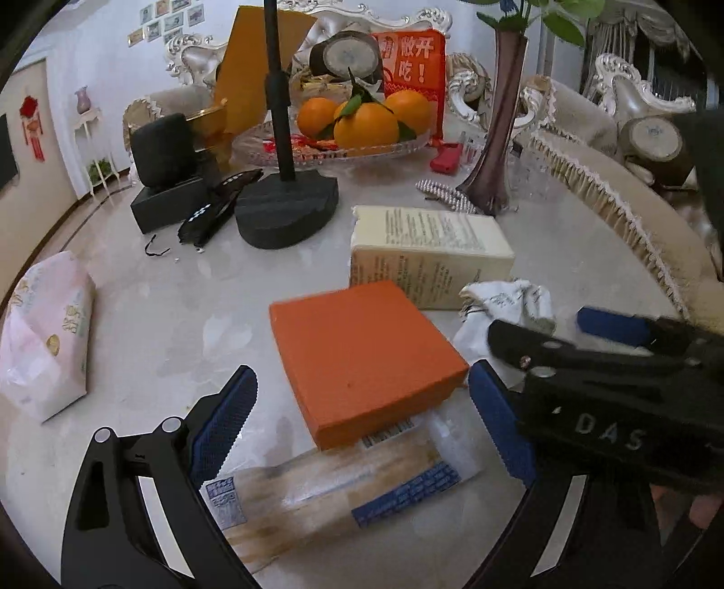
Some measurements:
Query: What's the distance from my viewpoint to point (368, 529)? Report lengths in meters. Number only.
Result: 0.090
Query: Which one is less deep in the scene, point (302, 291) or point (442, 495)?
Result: point (442, 495)
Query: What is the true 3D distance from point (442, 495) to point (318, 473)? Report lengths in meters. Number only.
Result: 0.058
